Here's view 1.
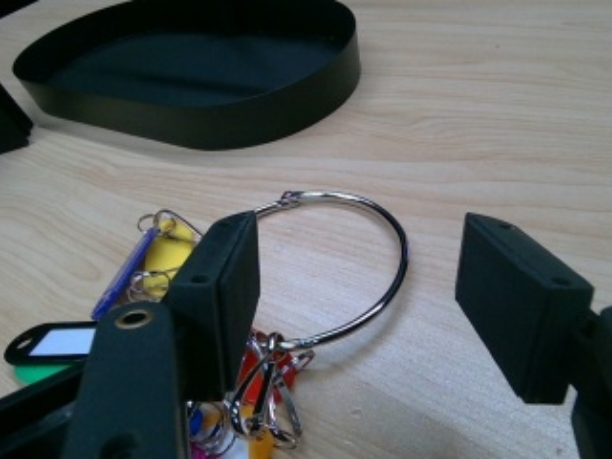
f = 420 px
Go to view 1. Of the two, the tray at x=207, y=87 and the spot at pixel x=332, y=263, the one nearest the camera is the spot at pixel x=332, y=263.
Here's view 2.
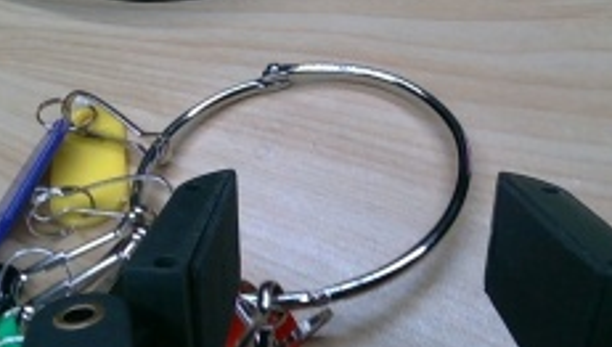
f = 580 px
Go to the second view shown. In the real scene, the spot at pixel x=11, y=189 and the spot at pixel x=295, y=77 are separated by 8.9 centimetres, point to point.
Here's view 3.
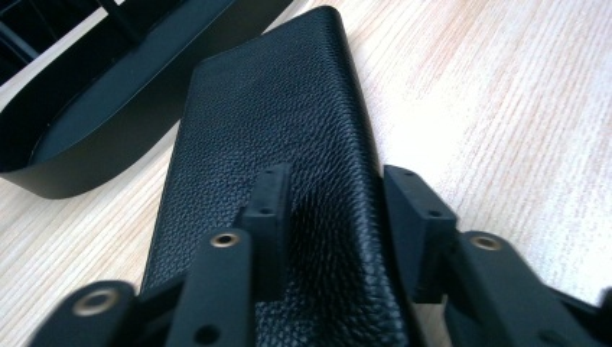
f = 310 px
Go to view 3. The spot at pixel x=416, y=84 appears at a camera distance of 14.8 centimetres.
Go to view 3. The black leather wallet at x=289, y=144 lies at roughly 11.5 centimetres from the camera.
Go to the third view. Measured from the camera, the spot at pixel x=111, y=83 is 27.4 centimetres away.
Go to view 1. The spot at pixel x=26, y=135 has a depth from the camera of 30.2 centimetres.
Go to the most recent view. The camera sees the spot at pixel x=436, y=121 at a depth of 13.2 centimetres.
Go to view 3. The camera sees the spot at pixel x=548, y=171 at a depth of 10.5 centimetres.
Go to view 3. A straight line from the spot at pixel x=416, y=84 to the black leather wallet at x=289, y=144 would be 7.4 centimetres long.
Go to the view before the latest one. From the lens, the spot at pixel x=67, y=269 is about 15.1 centimetres away.
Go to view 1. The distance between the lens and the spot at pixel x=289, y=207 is 20.3 centimetres.
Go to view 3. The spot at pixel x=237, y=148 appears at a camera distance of 13.0 centimetres.
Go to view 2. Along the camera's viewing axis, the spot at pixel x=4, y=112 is 19.5 centimetres out.
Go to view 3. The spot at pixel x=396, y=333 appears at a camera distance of 6.8 centimetres.
